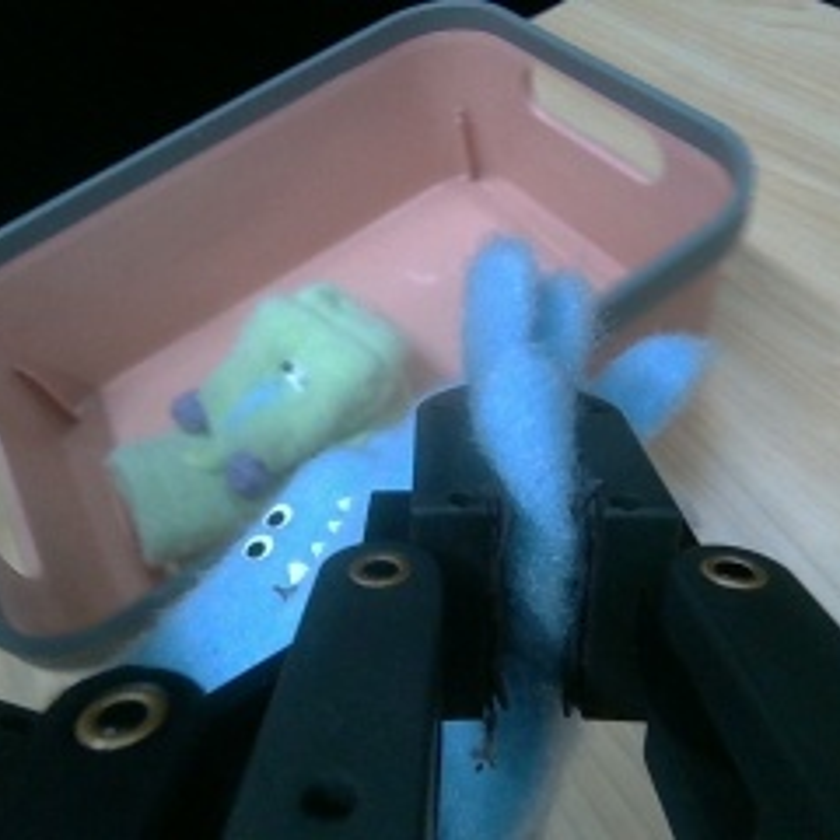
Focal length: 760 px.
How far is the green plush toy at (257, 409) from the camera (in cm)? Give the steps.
Physical size ≈ 11.1 cm
Endpoints: (129, 505), (379, 319)
Apparent size = √((379 - 129)² + (505 - 319)²) = 312 px
Depth = focal length × physical size / apparent size = 760 × 11.1 / 312 = 27.0 cm
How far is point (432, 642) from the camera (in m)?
0.061
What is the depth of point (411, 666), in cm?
5.8
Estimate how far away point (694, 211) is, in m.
0.273
